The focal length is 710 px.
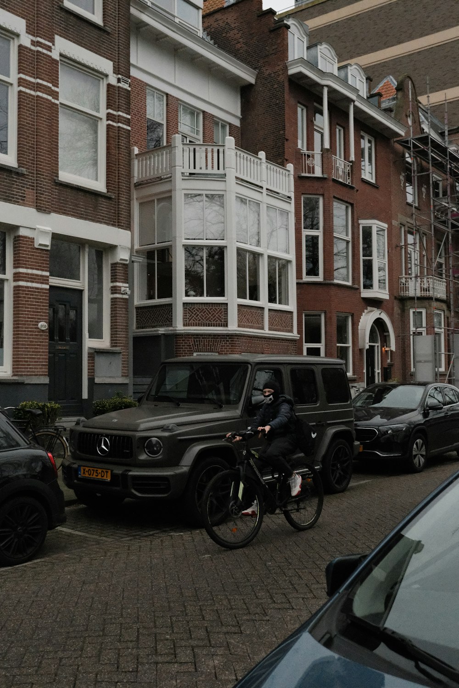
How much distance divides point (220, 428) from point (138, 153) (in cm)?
1227

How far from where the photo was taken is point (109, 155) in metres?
16.1

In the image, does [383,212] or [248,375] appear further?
[383,212]

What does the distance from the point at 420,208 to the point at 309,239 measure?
9.15m

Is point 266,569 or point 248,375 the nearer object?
point 266,569

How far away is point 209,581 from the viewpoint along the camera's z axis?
5742 millimetres

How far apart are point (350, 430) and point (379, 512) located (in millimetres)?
1882

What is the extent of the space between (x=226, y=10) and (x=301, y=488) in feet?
69.3

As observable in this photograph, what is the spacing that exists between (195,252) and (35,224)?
200 inches

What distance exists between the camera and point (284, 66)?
22.3 metres

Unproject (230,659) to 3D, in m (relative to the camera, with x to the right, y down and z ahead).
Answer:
(0.00, 1.84, 4.13)

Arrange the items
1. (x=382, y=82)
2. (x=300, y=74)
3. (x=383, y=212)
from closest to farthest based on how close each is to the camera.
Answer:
1. (x=300, y=74)
2. (x=383, y=212)
3. (x=382, y=82)

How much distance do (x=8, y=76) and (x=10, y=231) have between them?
3.06 meters

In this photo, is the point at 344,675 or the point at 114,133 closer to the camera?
the point at 344,675

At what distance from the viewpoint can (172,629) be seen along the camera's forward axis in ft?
15.1

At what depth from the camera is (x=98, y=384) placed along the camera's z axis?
15570mm

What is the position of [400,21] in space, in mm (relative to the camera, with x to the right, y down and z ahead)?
(9303, -17522, 38469)

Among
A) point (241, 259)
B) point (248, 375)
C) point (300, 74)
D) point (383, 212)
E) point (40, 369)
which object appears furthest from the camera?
point (383, 212)

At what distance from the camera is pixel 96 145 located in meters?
16.0

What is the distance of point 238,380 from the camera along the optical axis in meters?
8.85

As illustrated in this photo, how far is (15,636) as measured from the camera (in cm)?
452

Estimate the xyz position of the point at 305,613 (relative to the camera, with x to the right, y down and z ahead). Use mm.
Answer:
(532, 1877, 4934)

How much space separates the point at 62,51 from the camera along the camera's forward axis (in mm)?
15094
